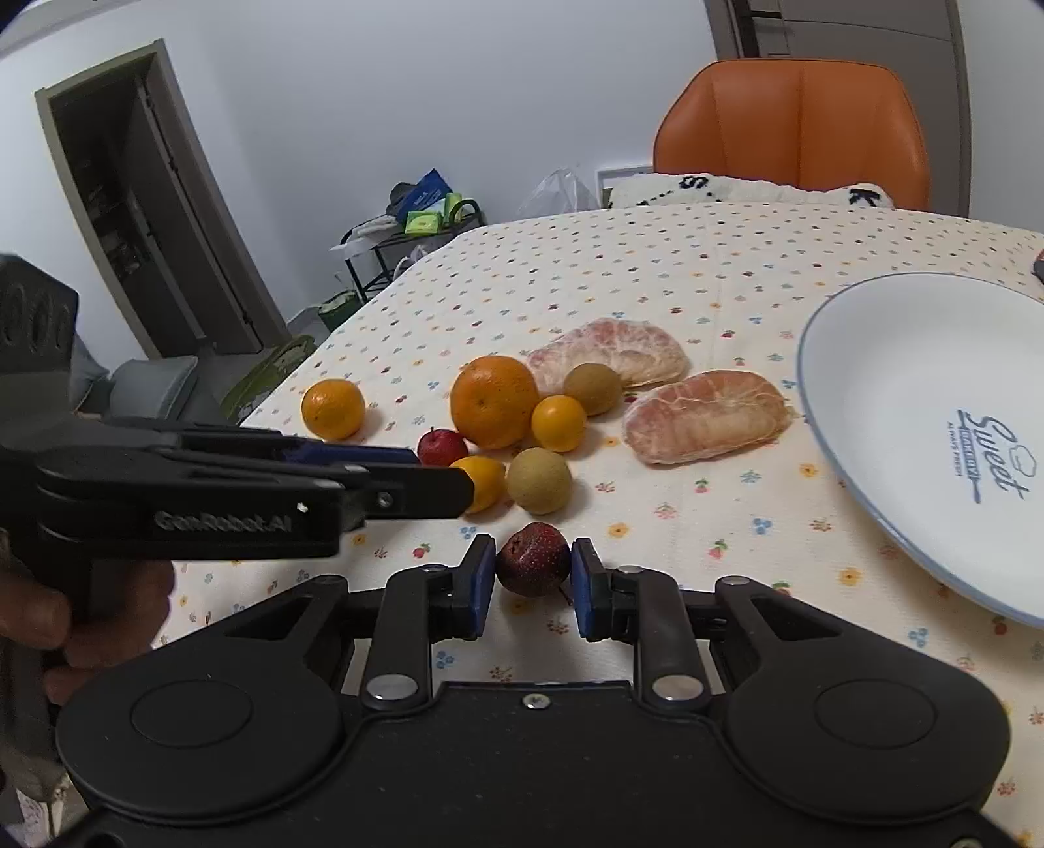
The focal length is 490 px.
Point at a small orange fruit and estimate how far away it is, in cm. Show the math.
Position in the image: (560, 416)
Edge pixels: (532, 417), (584, 428)
Apparent size = sqrt((584 - 532)**2 + (428 - 417)**2) = 53 px
Physical size ~ 2.3 cm
Distance = focal length * physical size / apparent size = 490 * 2.3 / 53 = 21.3 cm
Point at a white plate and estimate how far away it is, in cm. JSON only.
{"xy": [919, 372], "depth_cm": 18.1}
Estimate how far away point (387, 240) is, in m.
1.839
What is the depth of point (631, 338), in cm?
24.6
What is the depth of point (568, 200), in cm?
145.2
